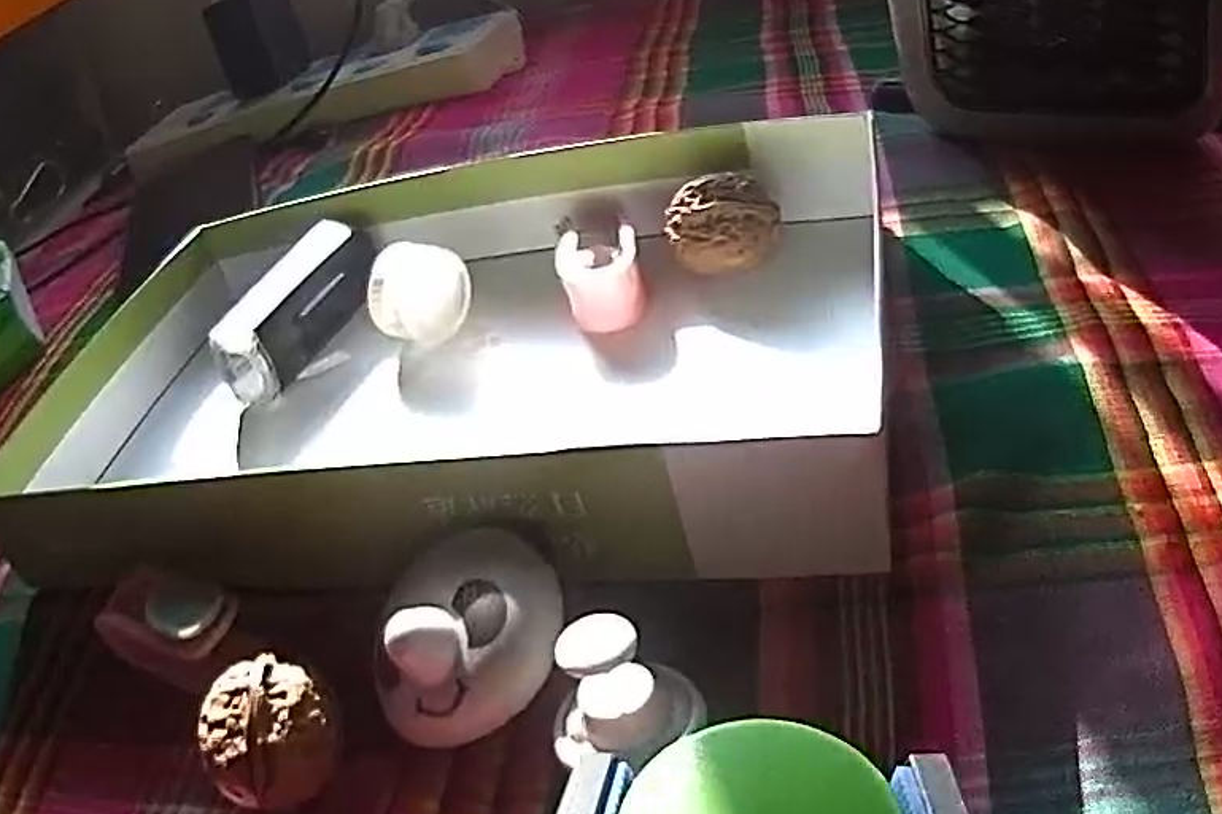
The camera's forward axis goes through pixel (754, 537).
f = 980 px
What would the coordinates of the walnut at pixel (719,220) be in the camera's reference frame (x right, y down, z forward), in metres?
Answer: -0.009, -0.086, 0.256
